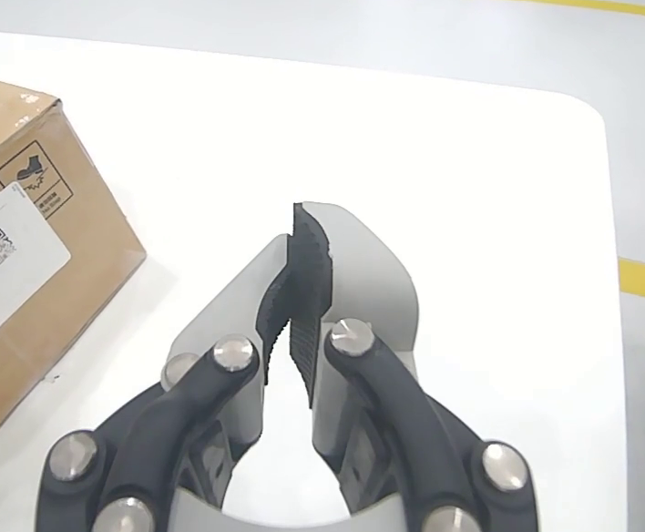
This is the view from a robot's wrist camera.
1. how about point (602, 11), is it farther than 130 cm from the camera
yes
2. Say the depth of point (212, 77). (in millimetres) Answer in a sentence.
Looking through the camera, point (212, 77) is about 547 mm away.
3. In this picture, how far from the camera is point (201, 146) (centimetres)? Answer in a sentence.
Measured from the camera, point (201, 146) is 47.2 cm away.
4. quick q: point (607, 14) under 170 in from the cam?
yes
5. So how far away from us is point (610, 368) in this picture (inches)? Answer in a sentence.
Point (610, 368) sits 12.4 in from the camera.
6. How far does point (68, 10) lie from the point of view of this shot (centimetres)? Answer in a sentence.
From the lens, point (68, 10) is about 202.6 cm away.
